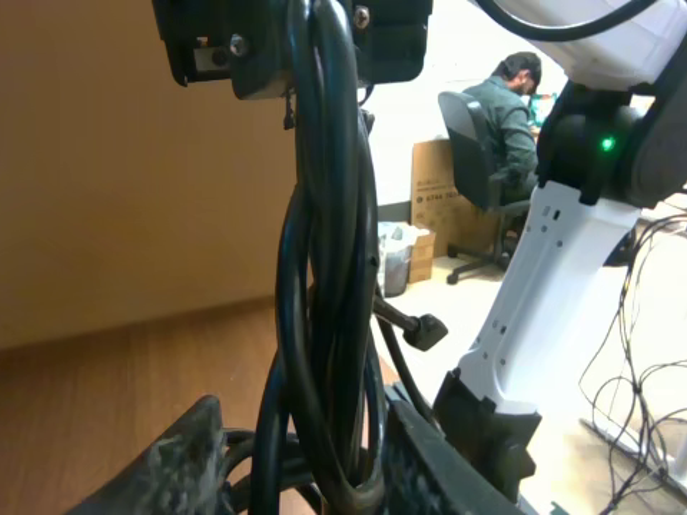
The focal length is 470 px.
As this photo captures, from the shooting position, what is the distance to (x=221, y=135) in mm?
778

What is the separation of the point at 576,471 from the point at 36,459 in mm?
1558

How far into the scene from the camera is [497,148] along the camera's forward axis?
92.21 inches

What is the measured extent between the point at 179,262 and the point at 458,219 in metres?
2.33

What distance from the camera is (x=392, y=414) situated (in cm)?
8.8

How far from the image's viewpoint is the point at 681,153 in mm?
340

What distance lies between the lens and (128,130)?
2.375 feet

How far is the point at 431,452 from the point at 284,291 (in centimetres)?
4.3

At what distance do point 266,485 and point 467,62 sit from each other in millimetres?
2835

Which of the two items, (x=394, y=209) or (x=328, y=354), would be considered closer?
(x=328, y=354)

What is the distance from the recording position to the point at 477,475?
0.215 ft

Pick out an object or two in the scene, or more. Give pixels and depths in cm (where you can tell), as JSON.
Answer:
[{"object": "seated person", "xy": [504, 116], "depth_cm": 227.6}, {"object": "cables", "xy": [325, 258]}]

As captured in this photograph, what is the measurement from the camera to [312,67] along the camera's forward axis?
9.0 centimetres

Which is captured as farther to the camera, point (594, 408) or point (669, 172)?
point (594, 408)

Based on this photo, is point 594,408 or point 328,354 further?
point 594,408

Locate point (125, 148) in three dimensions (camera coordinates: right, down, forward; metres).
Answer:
(-0.356, -0.179, 0.733)

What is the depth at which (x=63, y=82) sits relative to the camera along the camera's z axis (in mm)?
669

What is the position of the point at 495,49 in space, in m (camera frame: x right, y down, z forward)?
(0.841, -1.155, 2.626)
